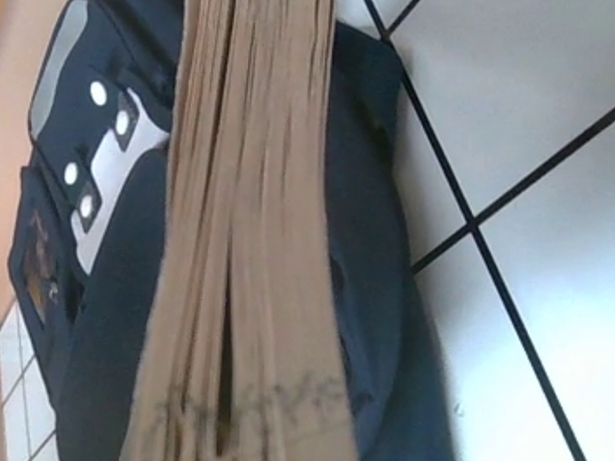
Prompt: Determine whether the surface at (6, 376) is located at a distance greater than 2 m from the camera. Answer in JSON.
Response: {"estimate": false}

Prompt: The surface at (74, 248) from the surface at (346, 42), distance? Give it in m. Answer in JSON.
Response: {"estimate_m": 0.216}

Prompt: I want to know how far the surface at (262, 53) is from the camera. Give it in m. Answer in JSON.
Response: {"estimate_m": 0.083}

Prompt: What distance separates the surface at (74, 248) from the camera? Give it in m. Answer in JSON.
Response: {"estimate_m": 0.422}

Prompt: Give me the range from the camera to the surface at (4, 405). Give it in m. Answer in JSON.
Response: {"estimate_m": 0.796}

